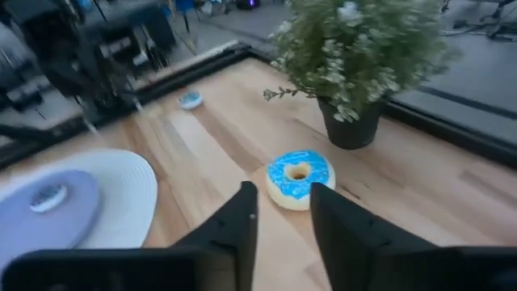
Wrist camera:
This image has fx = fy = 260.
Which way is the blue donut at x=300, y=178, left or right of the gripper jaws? Right.
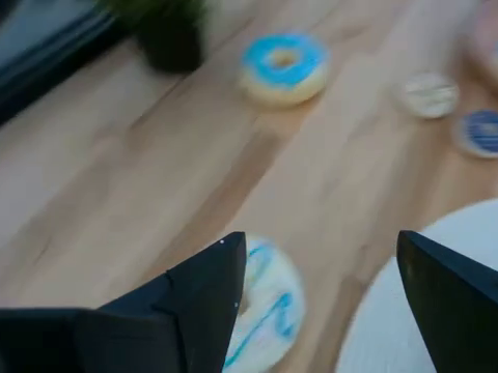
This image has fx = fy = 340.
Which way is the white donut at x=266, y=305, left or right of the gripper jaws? Left.
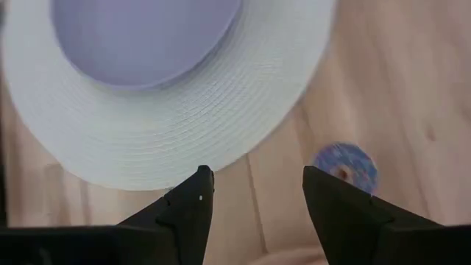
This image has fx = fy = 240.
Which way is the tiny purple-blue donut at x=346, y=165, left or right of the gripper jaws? Right.
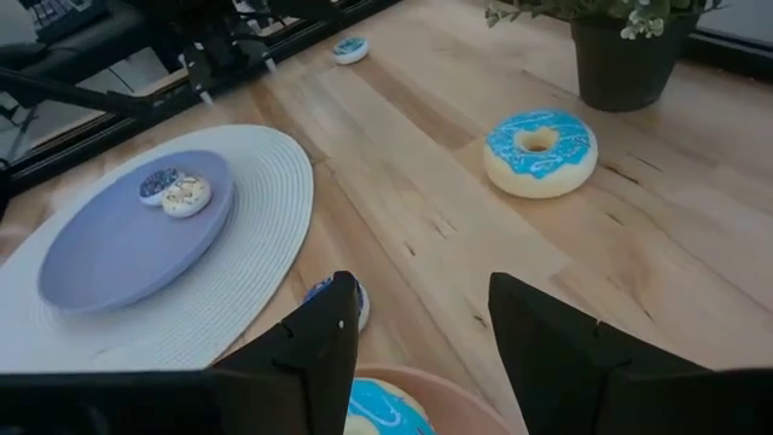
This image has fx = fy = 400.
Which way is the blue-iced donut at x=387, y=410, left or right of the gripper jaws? Left.
